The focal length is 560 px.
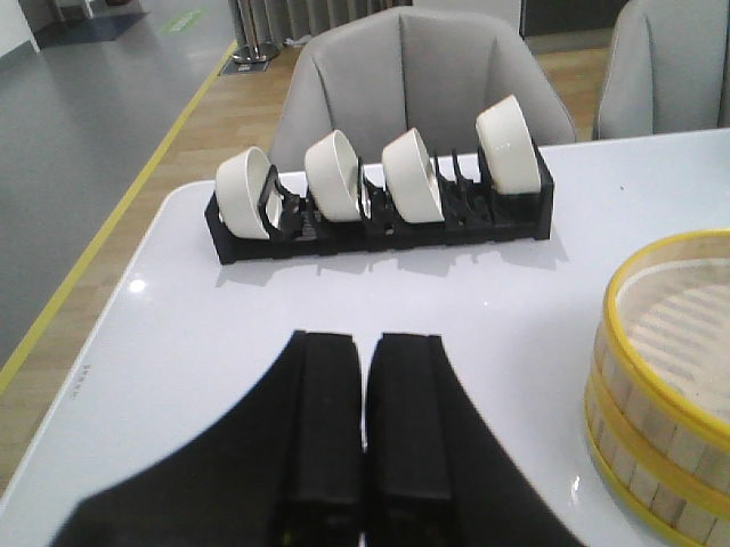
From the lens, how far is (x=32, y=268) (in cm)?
210.0

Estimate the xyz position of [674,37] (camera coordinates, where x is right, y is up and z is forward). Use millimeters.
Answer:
(506, 347, 925)

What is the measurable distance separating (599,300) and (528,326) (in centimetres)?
8.3

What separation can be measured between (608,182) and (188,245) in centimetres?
55.8

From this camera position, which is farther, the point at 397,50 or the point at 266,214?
the point at 397,50

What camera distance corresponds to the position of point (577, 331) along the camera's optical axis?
546 millimetres

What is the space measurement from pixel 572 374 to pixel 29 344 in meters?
1.795

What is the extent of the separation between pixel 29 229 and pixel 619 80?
7.530 feet

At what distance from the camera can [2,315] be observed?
1.904 meters

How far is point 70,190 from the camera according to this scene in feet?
8.343

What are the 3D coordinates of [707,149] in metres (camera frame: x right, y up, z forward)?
(0.473, 0.136, 0.781)

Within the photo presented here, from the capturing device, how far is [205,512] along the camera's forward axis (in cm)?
6.4

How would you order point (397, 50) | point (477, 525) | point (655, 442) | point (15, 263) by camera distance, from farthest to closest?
point (15, 263) → point (397, 50) → point (655, 442) → point (477, 525)

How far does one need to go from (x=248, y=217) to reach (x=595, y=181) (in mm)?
457

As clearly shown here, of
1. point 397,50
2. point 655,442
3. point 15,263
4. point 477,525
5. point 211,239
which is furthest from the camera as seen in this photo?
point 15,263

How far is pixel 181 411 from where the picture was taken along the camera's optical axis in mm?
520

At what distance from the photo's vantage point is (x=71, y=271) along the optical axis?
6.739 ft

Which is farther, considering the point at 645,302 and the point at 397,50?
the point at 397,50

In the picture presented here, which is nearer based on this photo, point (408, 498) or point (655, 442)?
point (408, 498)

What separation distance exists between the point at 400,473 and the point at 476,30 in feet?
3.032

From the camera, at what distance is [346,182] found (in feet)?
2.081

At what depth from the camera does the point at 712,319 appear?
1.357 feet

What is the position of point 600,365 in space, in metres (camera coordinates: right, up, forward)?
(0.169, -0.084, 0.406)
